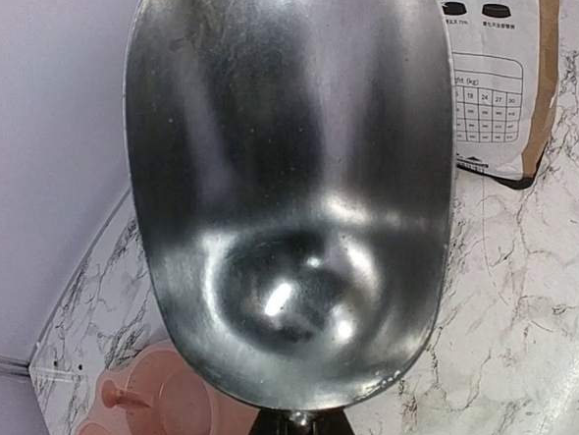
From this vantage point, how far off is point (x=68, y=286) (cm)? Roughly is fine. roughly 51 centimeters
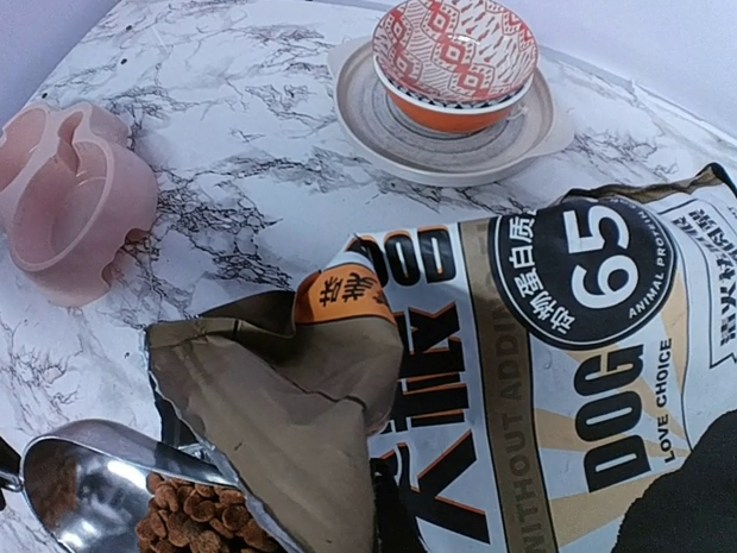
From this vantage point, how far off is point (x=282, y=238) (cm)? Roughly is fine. roughly 30 centimeters
